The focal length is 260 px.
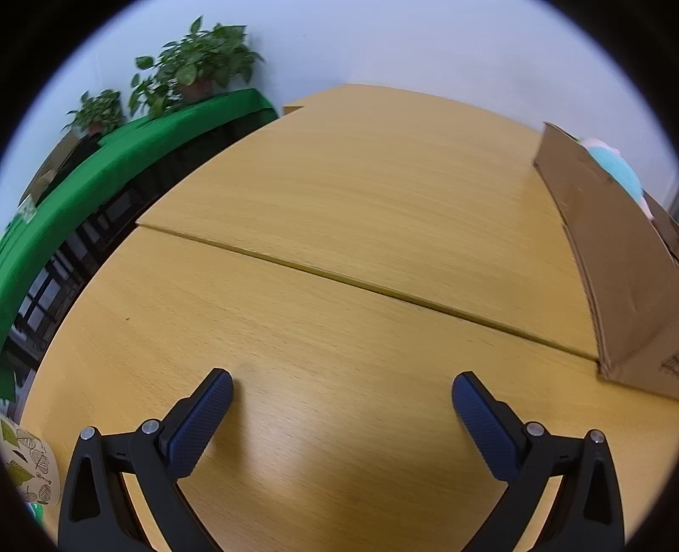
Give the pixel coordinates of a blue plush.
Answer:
(615, 170)

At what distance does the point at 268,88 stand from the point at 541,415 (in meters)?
1.08

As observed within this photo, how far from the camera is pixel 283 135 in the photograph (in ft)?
0.95

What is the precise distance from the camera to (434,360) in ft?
0.39

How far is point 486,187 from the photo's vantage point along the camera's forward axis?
21.8cm

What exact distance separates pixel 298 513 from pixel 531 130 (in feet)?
2.95

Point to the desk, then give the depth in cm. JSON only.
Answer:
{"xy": [340, 212], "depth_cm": 18.3}

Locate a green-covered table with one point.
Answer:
(106, 170)

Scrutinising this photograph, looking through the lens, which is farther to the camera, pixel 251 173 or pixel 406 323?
pixel 251 173

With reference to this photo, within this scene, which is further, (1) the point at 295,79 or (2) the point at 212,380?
(1) the point at 295,79

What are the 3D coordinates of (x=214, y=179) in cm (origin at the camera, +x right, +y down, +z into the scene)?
(-12.7, -11.5, 22.3)

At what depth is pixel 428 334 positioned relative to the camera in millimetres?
126

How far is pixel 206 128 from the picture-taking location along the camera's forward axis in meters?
0.62

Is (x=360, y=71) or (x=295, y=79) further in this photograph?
(x=295, y=79)

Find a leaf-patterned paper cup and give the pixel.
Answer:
(30, 467)

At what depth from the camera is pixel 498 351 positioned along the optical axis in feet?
0.39

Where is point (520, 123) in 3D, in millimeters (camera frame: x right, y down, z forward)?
(550, -522, 528)

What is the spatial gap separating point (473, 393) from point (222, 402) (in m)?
0.10

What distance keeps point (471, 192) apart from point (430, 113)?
0.33 meters

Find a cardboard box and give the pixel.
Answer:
(611, 263)

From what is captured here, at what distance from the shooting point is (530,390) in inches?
4.12

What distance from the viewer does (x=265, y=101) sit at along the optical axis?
0.75 meters
